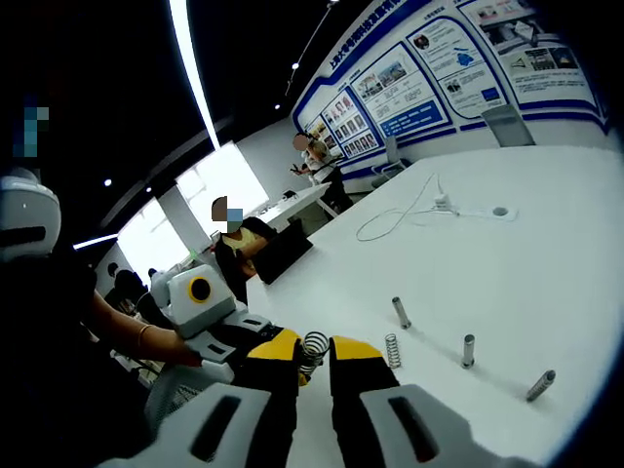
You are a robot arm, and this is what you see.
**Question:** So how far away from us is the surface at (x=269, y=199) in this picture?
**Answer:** around 487.0 cm

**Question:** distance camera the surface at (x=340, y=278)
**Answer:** around 48.2 cm

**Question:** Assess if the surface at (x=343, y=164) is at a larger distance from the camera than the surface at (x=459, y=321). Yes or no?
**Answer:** yes

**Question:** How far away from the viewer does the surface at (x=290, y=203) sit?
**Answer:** around 269.0 cm

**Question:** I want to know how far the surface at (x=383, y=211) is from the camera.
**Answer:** around 70.2 cm

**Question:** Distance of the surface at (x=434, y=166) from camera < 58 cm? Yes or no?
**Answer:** no

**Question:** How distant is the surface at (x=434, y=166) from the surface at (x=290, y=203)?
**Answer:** around 207.9 cm

